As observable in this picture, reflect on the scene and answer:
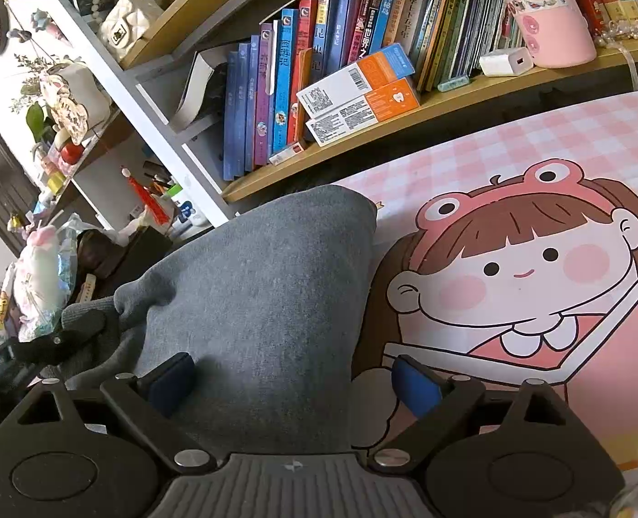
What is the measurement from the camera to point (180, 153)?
479 mm

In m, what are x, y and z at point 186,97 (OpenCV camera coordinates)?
(-0.197, -0.251, 0.451)

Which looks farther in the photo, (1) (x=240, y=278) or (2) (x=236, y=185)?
(2) (x=236, y=185)

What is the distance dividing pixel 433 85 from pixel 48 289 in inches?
28.99

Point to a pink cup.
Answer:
(540, 20)

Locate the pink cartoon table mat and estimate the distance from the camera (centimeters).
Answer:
[531,166], 22.6 centimeters

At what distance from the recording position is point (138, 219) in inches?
28.23

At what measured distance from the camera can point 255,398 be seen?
0.360 feet

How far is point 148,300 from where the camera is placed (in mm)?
202

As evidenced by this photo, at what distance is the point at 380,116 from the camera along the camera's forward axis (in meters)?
0.385

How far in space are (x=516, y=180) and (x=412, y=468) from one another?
0.239 metres

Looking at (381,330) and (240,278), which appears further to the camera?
(381,330)

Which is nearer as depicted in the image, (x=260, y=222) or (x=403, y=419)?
(x=403, y=419)

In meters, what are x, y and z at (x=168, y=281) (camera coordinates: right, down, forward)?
(-0.096, 0.014, 0.203)

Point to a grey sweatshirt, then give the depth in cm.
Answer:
(267,285), 15.1 cm

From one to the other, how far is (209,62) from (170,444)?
1.632 ft

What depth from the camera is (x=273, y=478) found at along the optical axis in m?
0.049

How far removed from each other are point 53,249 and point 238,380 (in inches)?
26.46

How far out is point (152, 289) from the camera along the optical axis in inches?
8.01

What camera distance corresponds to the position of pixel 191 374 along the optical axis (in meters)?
0.123
